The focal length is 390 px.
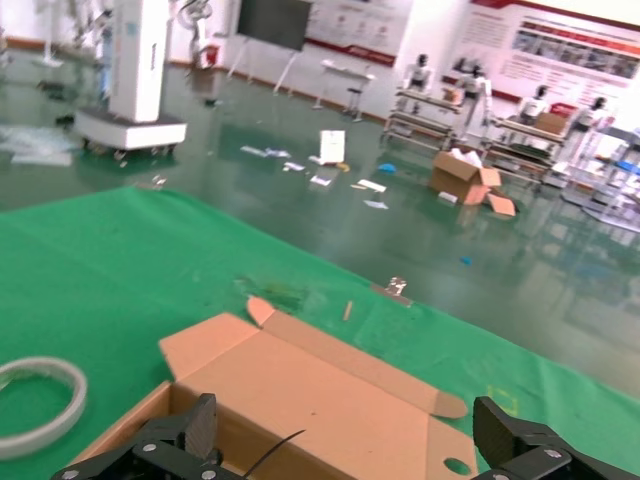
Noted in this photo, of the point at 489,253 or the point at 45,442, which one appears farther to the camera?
the point at 489,253

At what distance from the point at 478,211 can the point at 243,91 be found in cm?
447.3

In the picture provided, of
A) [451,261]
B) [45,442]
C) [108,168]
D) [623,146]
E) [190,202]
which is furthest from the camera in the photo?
[623,146]

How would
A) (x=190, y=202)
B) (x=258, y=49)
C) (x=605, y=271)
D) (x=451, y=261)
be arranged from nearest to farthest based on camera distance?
(x=190, y=202) → (x=451, y=261) → (x=605, y=271) → (x=258, y=49)

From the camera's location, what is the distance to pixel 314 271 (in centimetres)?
67.7

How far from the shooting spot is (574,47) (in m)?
5.945

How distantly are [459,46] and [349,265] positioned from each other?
550.9 cm

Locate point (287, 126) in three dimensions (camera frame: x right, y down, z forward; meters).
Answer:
(-0.465, -1.554, 5.251)

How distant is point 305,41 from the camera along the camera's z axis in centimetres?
682.0

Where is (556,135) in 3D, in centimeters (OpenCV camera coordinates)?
(343.3, -156.8, 568.8)

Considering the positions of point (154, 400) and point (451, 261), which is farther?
point (451, 261)

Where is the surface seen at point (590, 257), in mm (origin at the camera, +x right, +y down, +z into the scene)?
(2749, 154, 3974)

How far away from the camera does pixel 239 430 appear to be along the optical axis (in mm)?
331

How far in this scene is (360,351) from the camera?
0.519m

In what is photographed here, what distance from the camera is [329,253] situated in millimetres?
2533

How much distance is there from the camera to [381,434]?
0.382m

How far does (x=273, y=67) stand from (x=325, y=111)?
132.6cm

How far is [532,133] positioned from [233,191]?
4787 millimetres

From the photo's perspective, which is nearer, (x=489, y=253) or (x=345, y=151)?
(x=489, y=253)

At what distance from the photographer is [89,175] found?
2502 mm

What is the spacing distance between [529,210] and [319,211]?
3101mm

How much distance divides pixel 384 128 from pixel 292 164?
11.792 feet

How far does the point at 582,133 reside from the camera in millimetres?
5780
